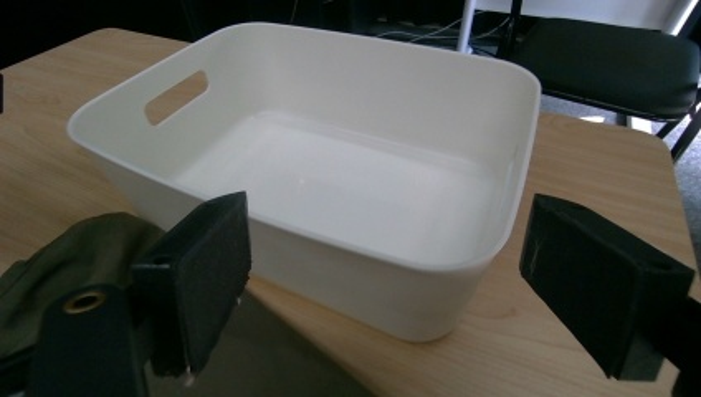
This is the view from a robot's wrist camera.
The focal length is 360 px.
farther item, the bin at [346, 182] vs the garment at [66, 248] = the bin
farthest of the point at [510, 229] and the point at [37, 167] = the point at [37, 167]
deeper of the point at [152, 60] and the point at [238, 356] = the point at [152, 60]
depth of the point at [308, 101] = 36.4 cm
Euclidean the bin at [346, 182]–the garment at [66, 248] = 20.0 cm
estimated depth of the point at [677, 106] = 70.8 cm
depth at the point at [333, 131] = 36.7 cm
